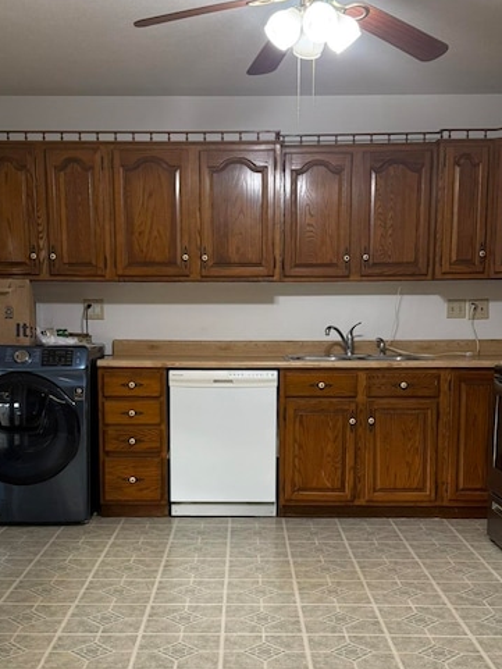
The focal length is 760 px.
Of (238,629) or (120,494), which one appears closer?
(238,629)

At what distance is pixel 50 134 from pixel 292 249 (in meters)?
1.64

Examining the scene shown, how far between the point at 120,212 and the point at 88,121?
70cm

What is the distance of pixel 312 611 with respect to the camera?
9.76 ft

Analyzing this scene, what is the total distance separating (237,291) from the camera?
4.92 m

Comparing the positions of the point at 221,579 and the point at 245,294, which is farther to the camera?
the point at 245,294

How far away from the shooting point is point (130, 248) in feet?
15.0

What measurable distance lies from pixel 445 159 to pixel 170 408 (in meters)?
2.13

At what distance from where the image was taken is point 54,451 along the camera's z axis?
13.5 feet

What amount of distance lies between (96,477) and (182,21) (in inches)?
95.2

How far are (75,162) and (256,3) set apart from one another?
7.41 ft

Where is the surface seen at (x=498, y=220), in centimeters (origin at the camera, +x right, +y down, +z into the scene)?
(142, -65, 452)

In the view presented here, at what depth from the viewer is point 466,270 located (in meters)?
4.56

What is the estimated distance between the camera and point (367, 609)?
2992 millimetres

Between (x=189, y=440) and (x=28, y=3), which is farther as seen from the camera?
(x=189, y=440)

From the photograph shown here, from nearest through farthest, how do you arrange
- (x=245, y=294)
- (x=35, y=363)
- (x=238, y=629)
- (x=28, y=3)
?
(x=238, y=629) < (x=28, y=3) < (x=35, y=363) < (x=245, y=294)

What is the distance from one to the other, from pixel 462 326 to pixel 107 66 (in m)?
2.61

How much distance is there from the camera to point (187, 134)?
476 centimetres

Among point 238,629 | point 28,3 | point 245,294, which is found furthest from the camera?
point 245,294

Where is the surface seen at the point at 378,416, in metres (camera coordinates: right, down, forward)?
(0.72, 0.47, 4.28)

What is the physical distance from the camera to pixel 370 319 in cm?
491

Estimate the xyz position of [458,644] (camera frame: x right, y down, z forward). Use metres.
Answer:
(0.75, 1.12, 2.67)

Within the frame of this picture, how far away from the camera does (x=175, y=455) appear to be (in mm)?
4303
